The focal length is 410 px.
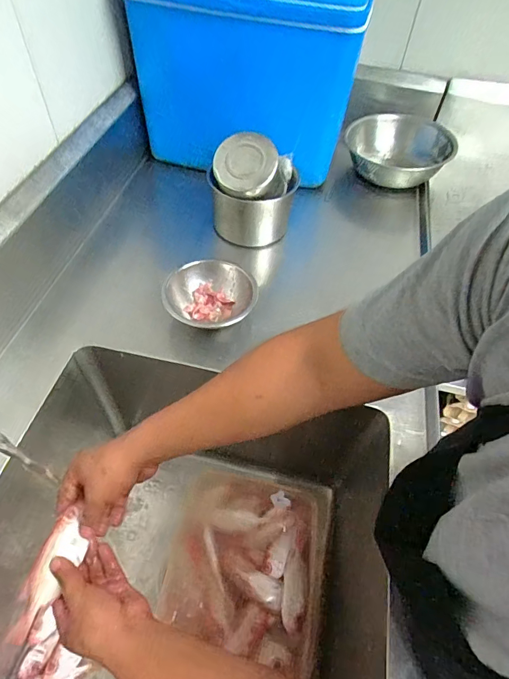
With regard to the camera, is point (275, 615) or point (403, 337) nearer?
point (403, 337)

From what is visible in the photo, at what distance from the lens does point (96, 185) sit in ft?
2.636

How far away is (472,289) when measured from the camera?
0.263 m

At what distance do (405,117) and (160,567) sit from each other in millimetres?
1181

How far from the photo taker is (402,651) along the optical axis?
46.5 cm

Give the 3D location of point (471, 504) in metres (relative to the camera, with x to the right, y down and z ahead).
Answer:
(0.159, 0.121, 0.302)

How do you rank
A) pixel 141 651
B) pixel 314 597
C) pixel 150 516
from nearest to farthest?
1. pixel 141 651
2. pixel 314 597
3. pixel 150 516

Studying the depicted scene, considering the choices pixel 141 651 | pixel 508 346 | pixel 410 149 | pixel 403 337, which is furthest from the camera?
pixel 410 149

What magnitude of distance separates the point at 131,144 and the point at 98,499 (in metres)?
0.728

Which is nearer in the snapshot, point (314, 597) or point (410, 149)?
point (314, 597)

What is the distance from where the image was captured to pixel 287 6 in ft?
2.290

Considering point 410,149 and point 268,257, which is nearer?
point 268,257

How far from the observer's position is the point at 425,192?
0.969m

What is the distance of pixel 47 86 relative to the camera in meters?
0.681

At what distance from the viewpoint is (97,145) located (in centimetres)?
79.3

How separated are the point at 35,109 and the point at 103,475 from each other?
0.617 metres

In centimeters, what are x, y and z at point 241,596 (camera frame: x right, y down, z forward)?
(-2.2, 43.3, 69.4)

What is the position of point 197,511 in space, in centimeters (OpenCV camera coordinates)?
(-11.4, 34.2, 82.1)

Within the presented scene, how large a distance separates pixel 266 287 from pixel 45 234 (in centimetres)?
40.6

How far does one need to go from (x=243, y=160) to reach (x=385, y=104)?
1.792 ft

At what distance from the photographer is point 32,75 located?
0.650 metres

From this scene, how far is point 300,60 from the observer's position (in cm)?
86.4

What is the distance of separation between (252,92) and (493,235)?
979 millimetres
